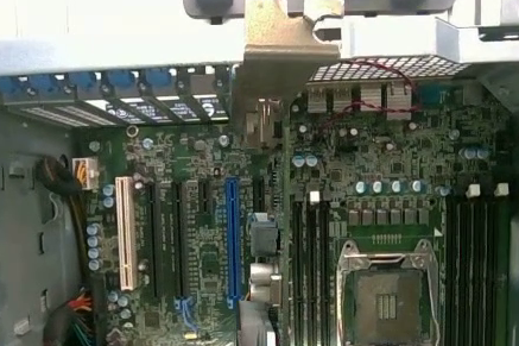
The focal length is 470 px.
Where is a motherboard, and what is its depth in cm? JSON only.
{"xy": [391, 231], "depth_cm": 35.2}
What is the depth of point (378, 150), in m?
0.35
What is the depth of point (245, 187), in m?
0.35
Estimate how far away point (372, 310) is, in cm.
35.7
